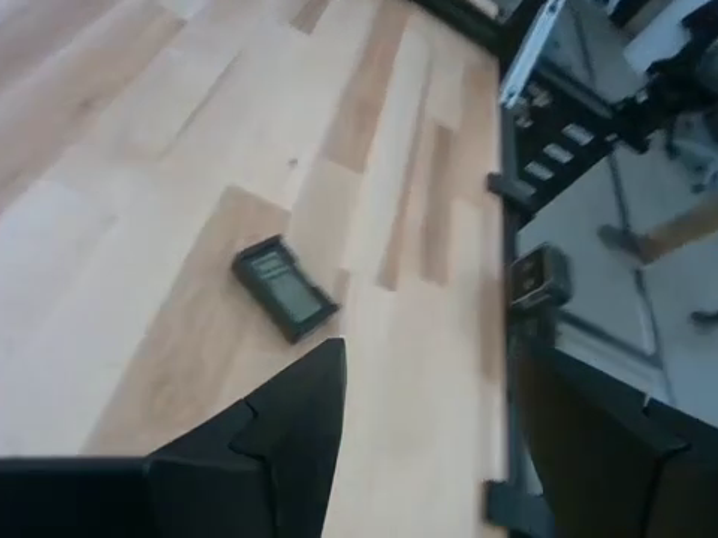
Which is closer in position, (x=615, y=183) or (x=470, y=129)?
(x=470, y=129)

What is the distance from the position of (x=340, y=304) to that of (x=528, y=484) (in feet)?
0.586

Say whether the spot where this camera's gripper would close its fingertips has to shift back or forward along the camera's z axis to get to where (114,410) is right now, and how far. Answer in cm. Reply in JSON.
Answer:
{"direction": "forward", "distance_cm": 13.5}

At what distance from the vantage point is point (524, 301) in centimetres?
38.3

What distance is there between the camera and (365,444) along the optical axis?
292 millimetres

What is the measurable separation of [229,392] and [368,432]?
88mm

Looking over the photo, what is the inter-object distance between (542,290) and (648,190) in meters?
3.337

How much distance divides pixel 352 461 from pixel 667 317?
8.531ft

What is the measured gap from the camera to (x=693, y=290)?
2638 millimetres

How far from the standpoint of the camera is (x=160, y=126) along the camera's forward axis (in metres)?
0.346

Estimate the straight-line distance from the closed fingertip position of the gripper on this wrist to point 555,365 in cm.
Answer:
3.0

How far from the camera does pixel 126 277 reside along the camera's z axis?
0.280 metres

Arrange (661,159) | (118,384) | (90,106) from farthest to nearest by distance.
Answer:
(661,159), (90,106), (118,384)

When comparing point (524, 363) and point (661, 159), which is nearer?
point (524, 363)

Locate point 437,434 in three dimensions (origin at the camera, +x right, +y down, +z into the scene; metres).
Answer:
(0.052, 0.110, 0.317)

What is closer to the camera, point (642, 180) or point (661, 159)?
point (642, 180)

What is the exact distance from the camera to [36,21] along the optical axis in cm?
34.6

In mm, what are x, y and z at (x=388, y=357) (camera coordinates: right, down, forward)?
(20, 61, 330)

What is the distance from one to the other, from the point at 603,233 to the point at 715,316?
848 mm

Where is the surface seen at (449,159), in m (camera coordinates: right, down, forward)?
(0.093, -0.112, 0.490)

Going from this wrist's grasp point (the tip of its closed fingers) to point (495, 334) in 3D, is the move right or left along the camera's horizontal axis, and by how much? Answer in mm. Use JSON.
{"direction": "right", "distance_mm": 94}

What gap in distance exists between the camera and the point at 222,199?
33.6cm

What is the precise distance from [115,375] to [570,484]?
0.775ft

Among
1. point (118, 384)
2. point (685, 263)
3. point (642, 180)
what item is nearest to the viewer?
point (118, 384)

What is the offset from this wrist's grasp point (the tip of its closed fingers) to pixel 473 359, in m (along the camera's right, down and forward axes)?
(0.070, 0.049, 0.254)

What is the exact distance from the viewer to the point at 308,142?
406mm

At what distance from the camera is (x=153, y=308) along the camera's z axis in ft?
0.911
